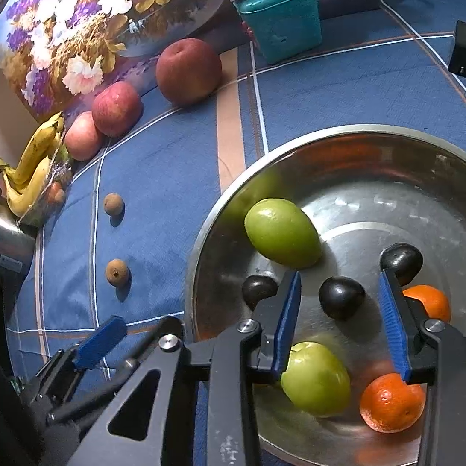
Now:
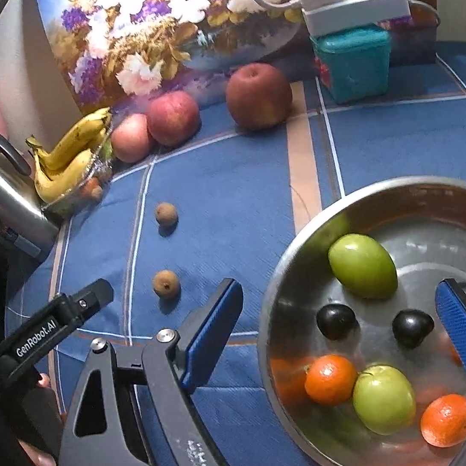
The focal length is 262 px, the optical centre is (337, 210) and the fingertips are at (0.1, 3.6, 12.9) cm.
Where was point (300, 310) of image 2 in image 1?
[226, 282]
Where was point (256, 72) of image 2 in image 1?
[181, 49]
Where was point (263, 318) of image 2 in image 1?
[187, 297]
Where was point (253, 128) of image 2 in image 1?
[185, 104]
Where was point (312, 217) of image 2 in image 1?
[230, 186]
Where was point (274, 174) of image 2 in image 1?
[203, 147]
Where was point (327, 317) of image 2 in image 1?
[249, 290]
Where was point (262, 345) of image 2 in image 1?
[188, 324]
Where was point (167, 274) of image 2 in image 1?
[116, 262]
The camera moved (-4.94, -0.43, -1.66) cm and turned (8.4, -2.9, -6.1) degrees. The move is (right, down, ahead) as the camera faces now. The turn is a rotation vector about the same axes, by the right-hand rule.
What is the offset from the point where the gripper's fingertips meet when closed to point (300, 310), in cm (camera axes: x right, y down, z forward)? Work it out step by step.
Same point in image 1: (226, 282)
Lens distortion: too large to triangulate
Depth by eye: about 18.1 cm
Right of the camera: about -2.7 cm
Down from the camera: about 7.3 cm
Offset = (right, down, depth) - fingertips = (-2.7, 7.3, 18.1) - (0.1, 3.6, 12.9) = (-2.8, 3.7, 5.2) cm
Between the fingers? no
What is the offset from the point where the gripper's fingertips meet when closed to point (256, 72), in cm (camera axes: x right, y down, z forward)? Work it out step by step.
Same point in image 1: (181, 49)
Lens distortion: too large to triangulate
Depth by eye: about 25.6 cm
Right of the camera: about -9.1 cm
Down from the camera: about -15.5 cm
Offset = (right, down, depth) - fingertips = (-9.1, -15.5, 25.6) - (0.1, 3.6, 12.9) = (-9.2, -19.1, 12.7) cm
Between the fingers? no
